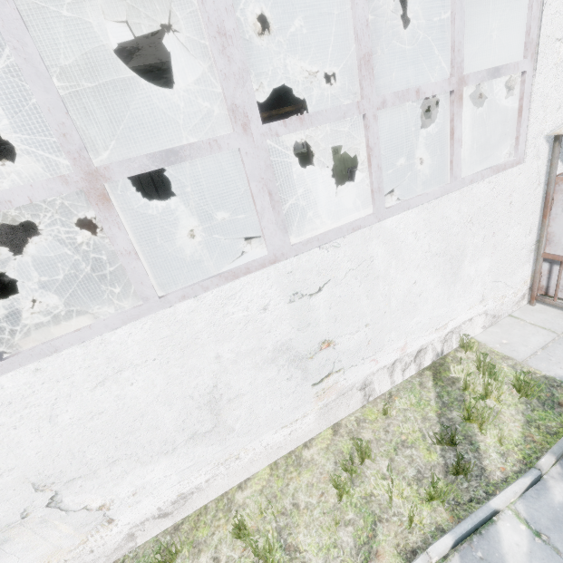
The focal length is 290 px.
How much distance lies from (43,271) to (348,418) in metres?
8.39

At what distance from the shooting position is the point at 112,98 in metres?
12.0

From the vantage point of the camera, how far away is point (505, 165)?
414 cm

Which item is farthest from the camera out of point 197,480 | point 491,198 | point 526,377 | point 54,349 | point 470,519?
point 491,198

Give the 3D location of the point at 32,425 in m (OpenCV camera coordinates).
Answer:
(-2.21, 1.28, 2.57)

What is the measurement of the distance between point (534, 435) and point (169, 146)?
67.0ft

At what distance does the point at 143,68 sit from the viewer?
9.60 m

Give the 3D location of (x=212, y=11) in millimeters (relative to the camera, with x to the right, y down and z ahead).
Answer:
(-528, -2071, 2218)

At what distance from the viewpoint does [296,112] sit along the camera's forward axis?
18216mm

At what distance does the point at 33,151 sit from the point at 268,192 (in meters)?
19.3

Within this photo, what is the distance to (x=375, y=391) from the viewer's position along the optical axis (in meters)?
4.45

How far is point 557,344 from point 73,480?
6.68 meters

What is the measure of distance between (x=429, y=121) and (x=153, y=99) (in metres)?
23.0

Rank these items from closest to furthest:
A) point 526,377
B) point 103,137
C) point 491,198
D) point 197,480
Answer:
point 197,480 → point 526,377 → point 491,198 → point 103,137

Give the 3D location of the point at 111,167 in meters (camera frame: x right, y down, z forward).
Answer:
(-1.32, -0.89, 2.26)

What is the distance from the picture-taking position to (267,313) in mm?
3219

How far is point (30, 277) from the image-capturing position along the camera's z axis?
17164mm

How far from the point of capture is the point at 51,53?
277 inches

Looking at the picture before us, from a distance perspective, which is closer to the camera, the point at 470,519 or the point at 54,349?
the point at 54,349

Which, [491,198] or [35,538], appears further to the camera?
[491,198]

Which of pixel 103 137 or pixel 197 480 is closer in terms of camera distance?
pixel 197 480

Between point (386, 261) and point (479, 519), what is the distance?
2785 mm

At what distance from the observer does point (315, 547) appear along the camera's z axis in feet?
10.1
